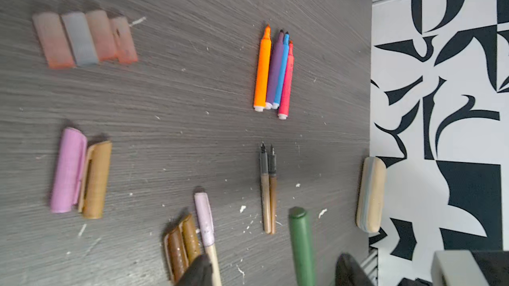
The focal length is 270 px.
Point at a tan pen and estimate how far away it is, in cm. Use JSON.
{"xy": [263, 155], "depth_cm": 38.5}
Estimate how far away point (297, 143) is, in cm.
46.9
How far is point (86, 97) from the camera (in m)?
0.22
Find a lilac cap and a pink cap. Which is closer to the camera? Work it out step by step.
Lilac cap: at (202, 198), depth ≈ 29.4 cm
Pink cap: at (71, 158), depth ≈ 20.2 cm
Compare the depths: 20.2 < 29.4
Closer: pink cap
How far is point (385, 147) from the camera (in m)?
0.81
